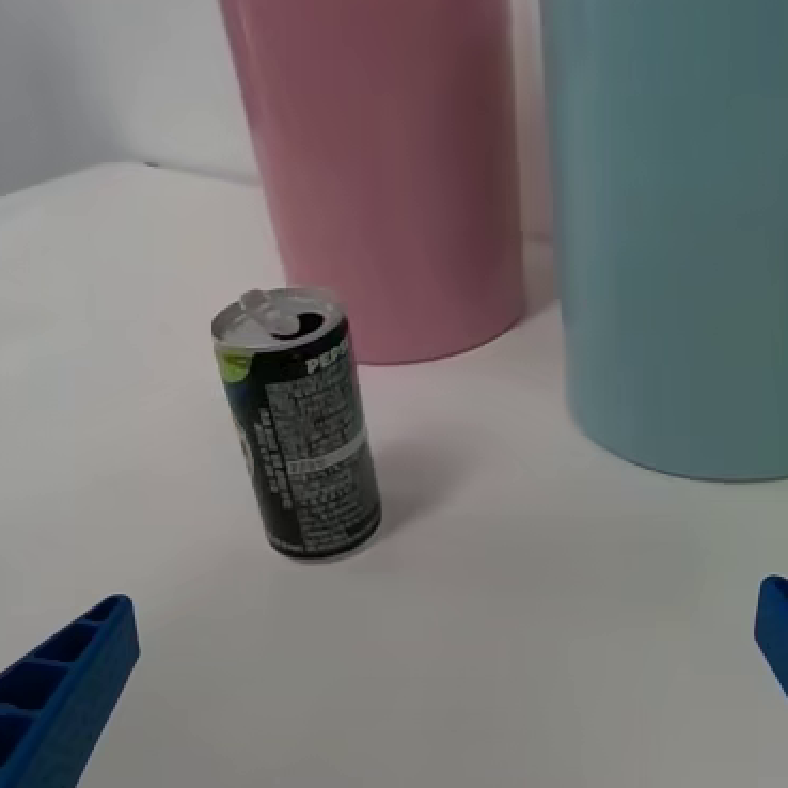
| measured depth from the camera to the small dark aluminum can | 32 cm. |
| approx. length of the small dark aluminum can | 11 cm. |
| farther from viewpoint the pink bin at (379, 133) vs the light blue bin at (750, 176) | The pink bin. |
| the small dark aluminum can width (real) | 5 cm. |
